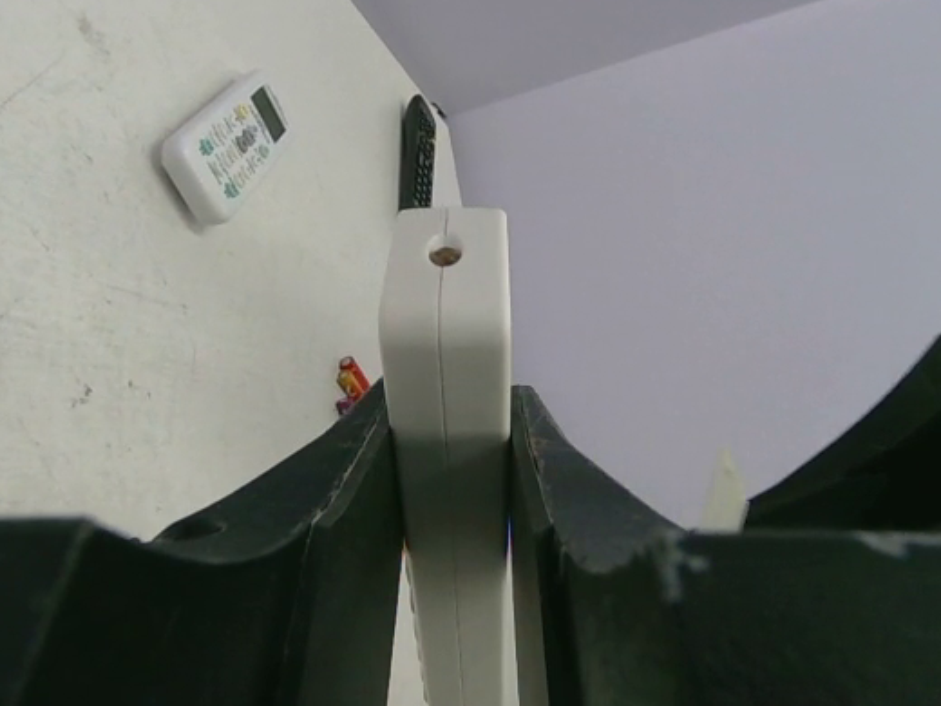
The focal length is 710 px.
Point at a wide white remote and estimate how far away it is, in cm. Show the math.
Position in the image: (228, 143)
Opposite edges: (200, 110), (260, 181)
Apparent span = √((260 − 200)² + (181 − 110)²) = 93 px
Real span ≈ 4.9 cm
Distance from the camera = focal length × real span / apparent span = 710 × 4.9 / 93 = 37.4 cm
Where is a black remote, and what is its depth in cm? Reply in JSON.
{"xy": [418, 129], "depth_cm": 76.1}
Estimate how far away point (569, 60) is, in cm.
94.0
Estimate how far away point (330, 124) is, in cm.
58.5
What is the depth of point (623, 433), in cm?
85.3
